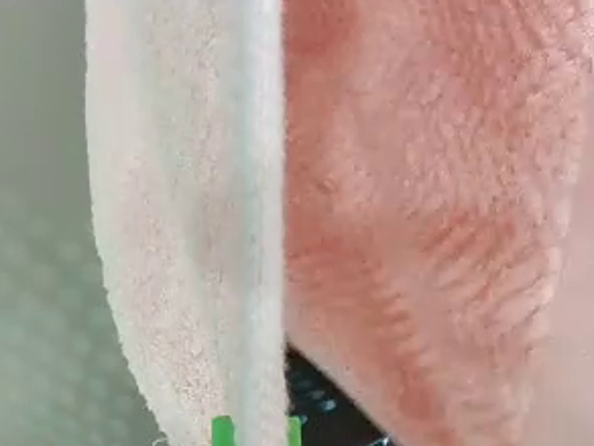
**I want to know how far the point at column 60, row 357 is from the point at column 1, row 373.
A. 95 mm B. 207 mm C. 44 mm**
C.

**Next: the point at column 3, row 11 or the point at column 127, row 398, which is closer to the camera?
A. the point at column 127, row 398 B. the point at column 3, row 11**
B.

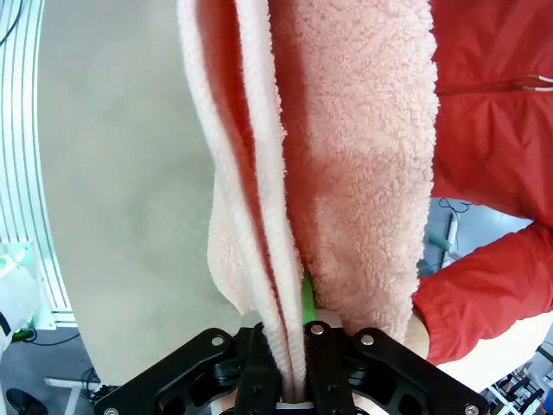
**I want to know how far the point at column 123, row 179 is from the point at column 48, row 18.
A. 133 mm B. 318 mm C. 206 mm**
B.

**Next: the point at column 500, row 119 or the point at column 66, row 365, which is closer to the camera?
A. the point at column 500, row 119 B. the point at column 66, row 365**
A.

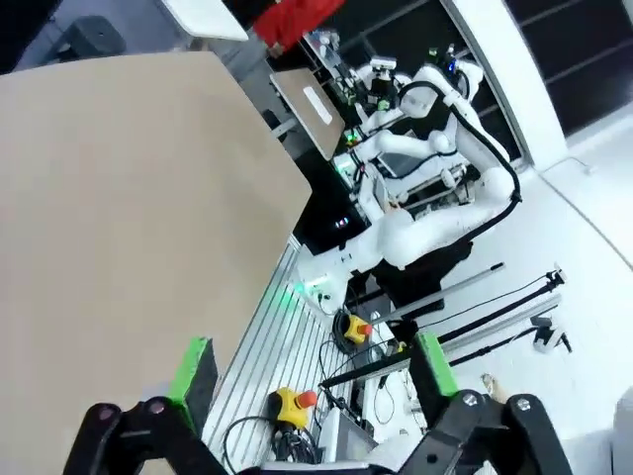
**I want to know how far the point at column 585, row 66 is from the point at column 212, row 182.
A. 10740 mm B. 5154 mm**
B.

**Next: the point at column 409, row 47 or the point at column 63, row 102, which is closer to the camera?
A. the point at column 63, row 102 B. the point at column 409, row 47**
A.

